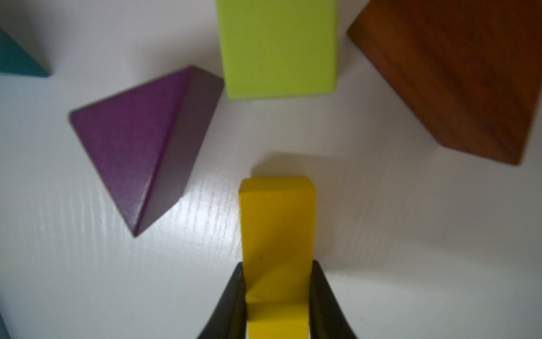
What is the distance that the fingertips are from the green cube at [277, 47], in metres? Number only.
0.092

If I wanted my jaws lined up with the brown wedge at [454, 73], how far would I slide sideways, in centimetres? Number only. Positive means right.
5.2

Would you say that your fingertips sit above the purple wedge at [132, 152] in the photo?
no

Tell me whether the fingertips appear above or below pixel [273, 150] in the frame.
below

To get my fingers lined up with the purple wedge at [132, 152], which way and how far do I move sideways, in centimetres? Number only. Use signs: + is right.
-4.6

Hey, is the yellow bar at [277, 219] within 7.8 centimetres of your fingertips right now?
yes

